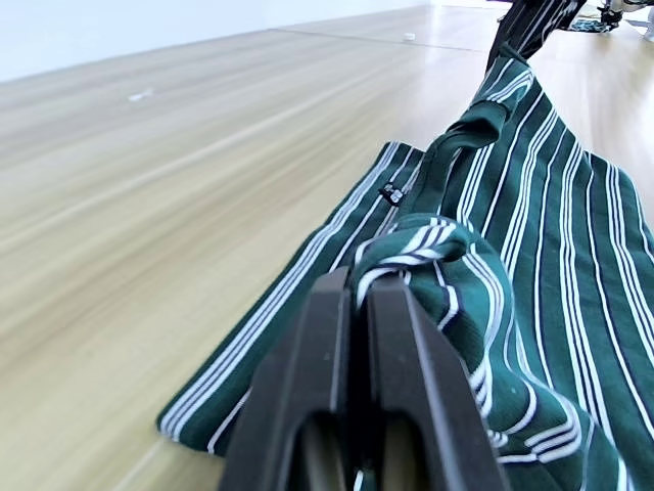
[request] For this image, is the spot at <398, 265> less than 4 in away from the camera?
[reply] Yes
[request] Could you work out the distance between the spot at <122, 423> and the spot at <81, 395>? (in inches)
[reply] 1.0 in
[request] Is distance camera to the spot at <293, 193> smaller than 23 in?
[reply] Yes
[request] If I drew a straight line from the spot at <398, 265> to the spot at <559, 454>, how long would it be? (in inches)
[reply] 3.2 in
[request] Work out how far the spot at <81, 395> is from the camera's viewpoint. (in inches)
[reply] 4.9 in
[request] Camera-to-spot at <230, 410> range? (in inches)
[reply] 4.8 in
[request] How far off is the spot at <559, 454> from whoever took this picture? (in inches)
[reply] 3.8 in
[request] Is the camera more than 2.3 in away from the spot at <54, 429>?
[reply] Yes
